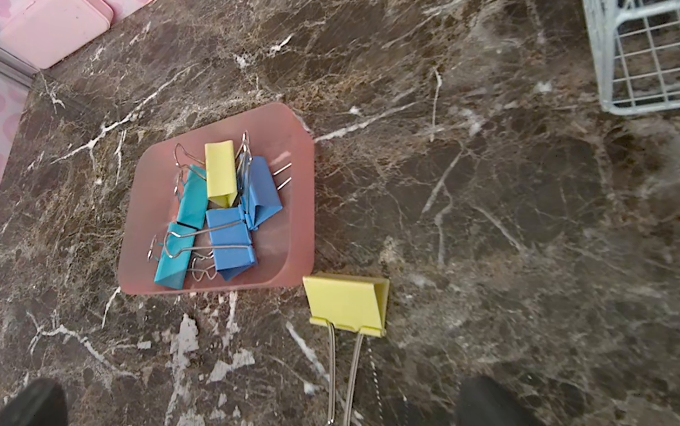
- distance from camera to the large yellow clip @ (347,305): 28.9 centimeters
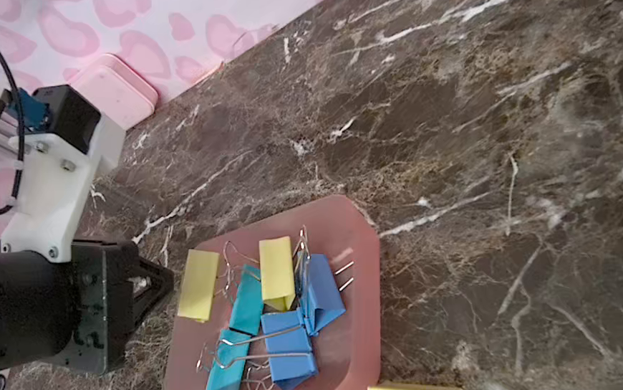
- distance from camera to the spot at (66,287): 25.9 centimeters
